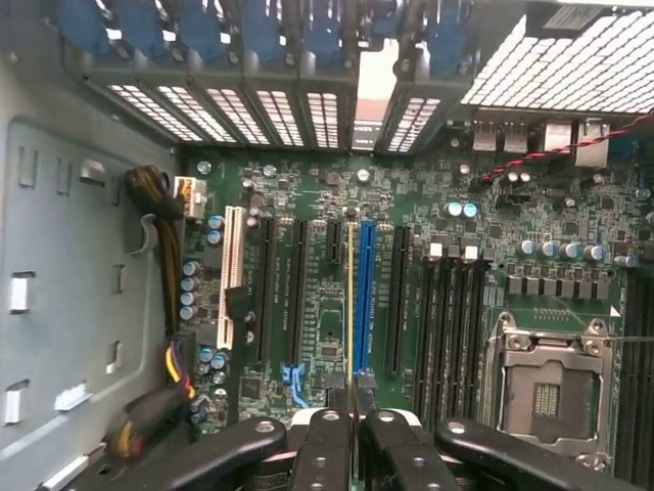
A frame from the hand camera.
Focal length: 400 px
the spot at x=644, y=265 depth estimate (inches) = 9.5
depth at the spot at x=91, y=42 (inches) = 5.5
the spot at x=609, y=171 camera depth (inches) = 9.7
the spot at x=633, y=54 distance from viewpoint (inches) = 6.0
